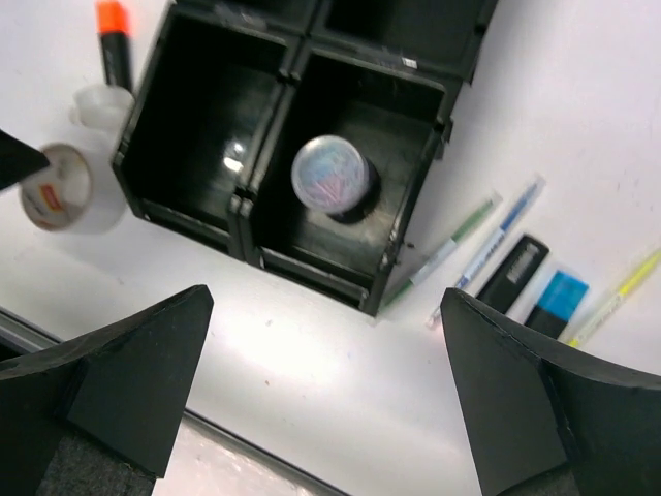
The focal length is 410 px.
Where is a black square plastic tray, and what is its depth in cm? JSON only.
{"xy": [212, 88], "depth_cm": 38.7}
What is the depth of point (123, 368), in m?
0.092
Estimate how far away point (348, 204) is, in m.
0.308
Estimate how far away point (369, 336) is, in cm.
35.3
